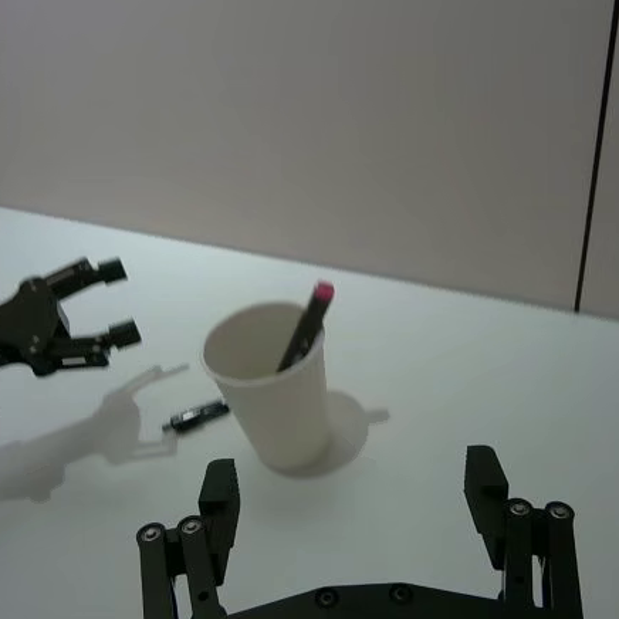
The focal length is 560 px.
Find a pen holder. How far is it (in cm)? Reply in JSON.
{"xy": [277, 406], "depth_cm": 37.8}
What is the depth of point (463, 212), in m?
0.525
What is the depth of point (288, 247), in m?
0.672
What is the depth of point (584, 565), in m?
0.357
